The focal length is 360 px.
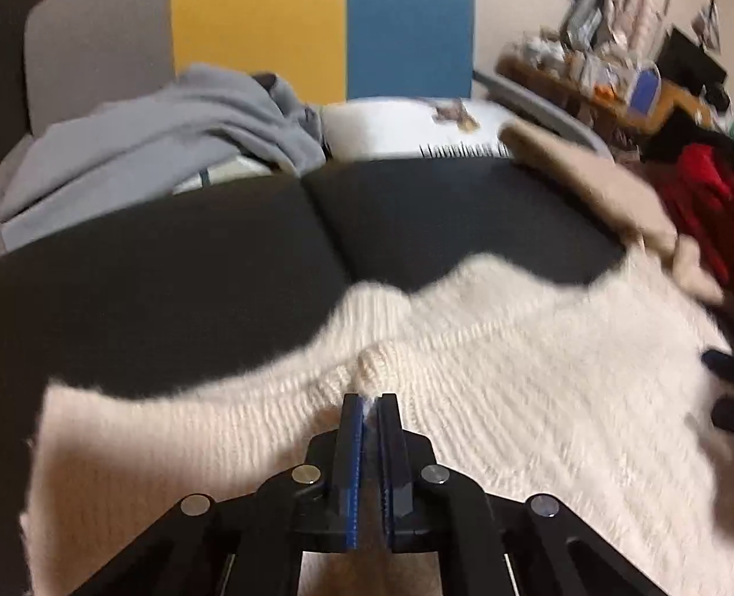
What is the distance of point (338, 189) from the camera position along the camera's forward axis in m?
0.29

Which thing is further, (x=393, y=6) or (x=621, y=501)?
(x=393, y=6)

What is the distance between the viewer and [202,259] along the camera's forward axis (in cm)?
22.8

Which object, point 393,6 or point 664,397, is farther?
point 393,6

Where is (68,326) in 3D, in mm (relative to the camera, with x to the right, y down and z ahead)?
(-204, 18, 179)

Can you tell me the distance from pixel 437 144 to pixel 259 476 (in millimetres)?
606

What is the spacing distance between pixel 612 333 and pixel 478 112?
26.64 inches

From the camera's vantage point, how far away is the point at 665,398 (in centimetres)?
13.0

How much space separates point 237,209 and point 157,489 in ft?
0.71

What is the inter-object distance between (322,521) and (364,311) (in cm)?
12.0

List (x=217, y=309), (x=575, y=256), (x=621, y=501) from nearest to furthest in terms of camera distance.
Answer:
(x=621, y=501)
(x=217, y=309)
(x=575, y=256)

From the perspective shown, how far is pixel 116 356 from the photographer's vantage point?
0.17 metres

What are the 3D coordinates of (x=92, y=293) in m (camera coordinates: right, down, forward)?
(-0.195, -0.004, 0.199)

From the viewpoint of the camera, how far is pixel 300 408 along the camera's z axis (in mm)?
134

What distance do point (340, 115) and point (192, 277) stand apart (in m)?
0.56

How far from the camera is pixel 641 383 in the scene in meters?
0.14

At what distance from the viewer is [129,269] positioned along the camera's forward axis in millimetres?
217

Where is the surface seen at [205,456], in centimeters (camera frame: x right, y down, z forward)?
(-6.1, 6.0, 11.6)

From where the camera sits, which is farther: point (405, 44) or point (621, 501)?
point (405, 44)

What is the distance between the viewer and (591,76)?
901 millimetres

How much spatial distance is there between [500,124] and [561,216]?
466 mm

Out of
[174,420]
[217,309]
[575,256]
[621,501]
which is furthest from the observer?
[575,256]

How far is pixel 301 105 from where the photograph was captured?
0.66m
